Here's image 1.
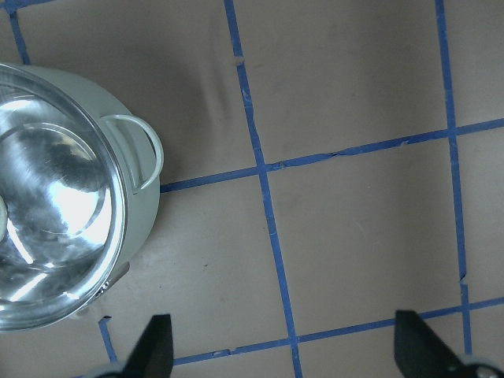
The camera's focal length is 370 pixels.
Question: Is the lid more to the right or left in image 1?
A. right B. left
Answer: B.

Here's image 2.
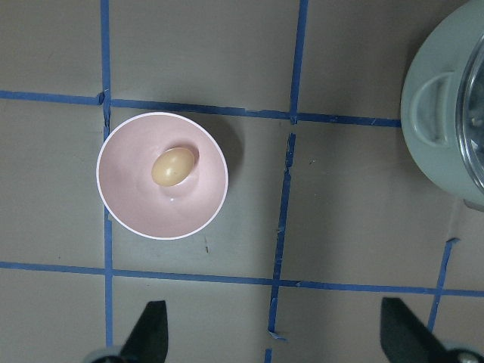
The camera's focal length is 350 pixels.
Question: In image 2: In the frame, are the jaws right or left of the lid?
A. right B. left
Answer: B.

